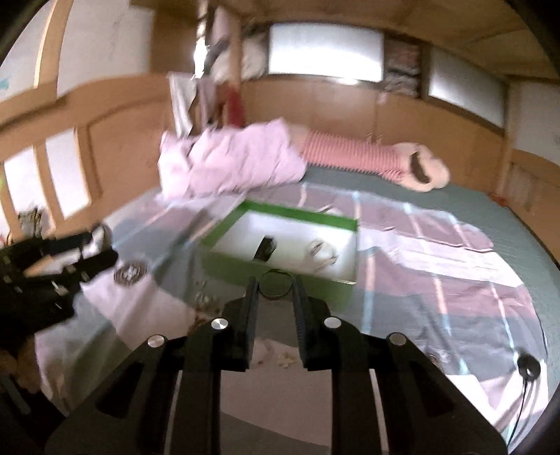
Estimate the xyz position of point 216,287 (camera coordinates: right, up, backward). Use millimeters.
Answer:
(-109, -109, -372)

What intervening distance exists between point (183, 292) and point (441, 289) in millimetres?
522

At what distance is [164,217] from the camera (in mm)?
577

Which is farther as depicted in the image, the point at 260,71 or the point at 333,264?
the point at 260,71

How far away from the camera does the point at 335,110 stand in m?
1.096

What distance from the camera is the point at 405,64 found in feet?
3.141

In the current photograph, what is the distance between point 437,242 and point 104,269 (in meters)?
0.708

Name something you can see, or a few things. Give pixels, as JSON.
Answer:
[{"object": "small dark ring", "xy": [277, 274]}]

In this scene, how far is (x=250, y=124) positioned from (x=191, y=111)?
0.528 meters

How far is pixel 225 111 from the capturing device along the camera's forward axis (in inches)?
42.82

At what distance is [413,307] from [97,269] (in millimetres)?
447

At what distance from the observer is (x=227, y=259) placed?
0.349 metres

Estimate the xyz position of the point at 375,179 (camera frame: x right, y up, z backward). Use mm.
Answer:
(467, 232, -929)

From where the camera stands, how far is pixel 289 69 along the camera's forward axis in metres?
1.087

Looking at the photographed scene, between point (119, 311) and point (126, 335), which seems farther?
point (119, 311)

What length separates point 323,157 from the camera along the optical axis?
1.011 metres

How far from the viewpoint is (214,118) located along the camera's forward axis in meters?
0.978

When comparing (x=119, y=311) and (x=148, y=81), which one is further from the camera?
(x=148, y=81)
